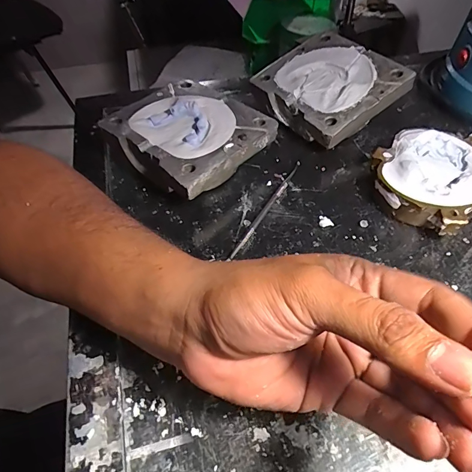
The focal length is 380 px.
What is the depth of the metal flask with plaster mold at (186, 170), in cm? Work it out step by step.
Edge pixels: (147, 178), (237, 100)
Real size ~ 11.3 cm
Size in pixels = sqrt((237 - 147)**2 + (178 - 100)**2) = 119 px
Distance from the camera = focal length * real size / size in pixels = 380 * 11.3 / 119 = 36.1 cm
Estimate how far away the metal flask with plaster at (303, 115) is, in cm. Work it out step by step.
Edge pixels: (282, 123), (378, 53)
Real size ~ 12.4 cm
Size in pixels = sqrt((378 - 282)**2 + (123 - 53)**2) = 119 px
Distance from the camera = focal length * real size / size in pixels = 380 * 12.4 / 119 = 39.6 cm
